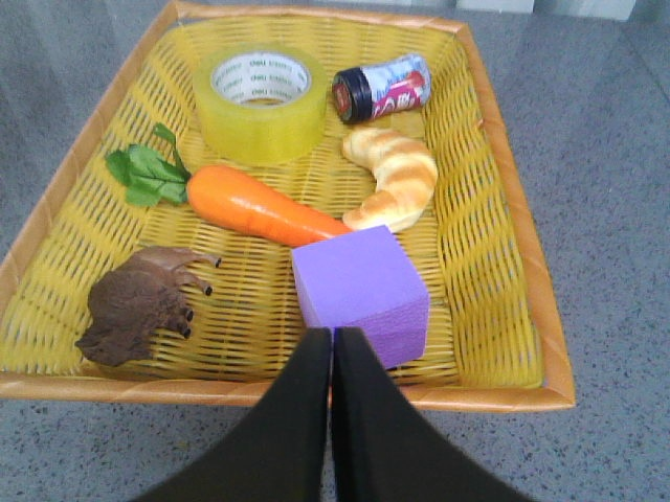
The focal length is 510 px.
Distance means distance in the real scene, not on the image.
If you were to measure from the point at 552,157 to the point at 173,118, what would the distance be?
32.9 centimetres

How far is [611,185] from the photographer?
43.8 centimetres

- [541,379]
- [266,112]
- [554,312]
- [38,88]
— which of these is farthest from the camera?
[38,88]

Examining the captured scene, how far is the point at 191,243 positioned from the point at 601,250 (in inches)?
11.85

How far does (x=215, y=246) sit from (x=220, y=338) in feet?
0.241

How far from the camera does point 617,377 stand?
0.324 m

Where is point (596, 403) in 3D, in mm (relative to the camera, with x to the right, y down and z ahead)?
(158, 98, 312)

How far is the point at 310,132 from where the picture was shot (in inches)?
16.57

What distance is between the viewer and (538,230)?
39.9cm

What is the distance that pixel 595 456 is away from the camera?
0.291 m

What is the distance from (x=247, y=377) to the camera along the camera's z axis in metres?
0.289

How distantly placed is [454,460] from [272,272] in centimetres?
28.3

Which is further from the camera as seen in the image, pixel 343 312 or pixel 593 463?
pixel 593 463

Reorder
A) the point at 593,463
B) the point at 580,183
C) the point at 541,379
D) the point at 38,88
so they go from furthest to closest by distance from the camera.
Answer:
the point at 38,88 > the point at 580,183 > the point at 593,463 > the point at 541,379

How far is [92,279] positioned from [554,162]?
14.83 inches

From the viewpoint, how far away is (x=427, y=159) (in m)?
0.379

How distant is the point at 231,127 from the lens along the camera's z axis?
1.289ft

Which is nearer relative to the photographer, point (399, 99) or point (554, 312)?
point (554, 312)

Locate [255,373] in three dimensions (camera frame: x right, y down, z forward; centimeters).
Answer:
(-4.3, 7.6, 29.1)

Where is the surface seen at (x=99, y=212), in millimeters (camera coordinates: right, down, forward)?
(-143, -16, 321)

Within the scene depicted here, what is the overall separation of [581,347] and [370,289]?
0.164 m

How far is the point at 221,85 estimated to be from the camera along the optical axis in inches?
16.98
